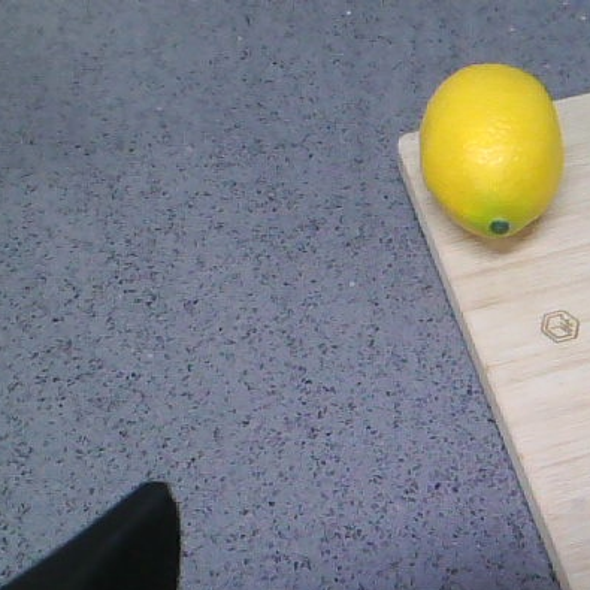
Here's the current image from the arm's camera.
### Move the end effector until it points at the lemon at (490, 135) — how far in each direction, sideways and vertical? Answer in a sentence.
You'd go 0.040 m to the right and 0.039 m up.

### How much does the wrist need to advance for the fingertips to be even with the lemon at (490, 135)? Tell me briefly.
About 0.222 m, forward only.

